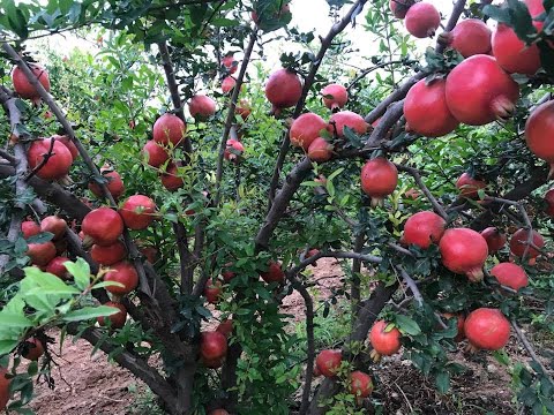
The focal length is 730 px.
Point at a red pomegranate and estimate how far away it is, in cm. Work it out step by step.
Pixel: (480, 91)
Edge pixels: (447, 77), (514, 105)
Span in the image = sqrt((514 - 447)^2 + (105 - 77)^2) = 73 px
Actual span: about 9.2 cm
Depth = focal length * actual span / span in the image = 730 * 9.2 / 73 = 92.0 cm
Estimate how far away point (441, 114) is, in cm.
102.4
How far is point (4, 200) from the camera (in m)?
1.227
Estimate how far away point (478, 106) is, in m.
0.929
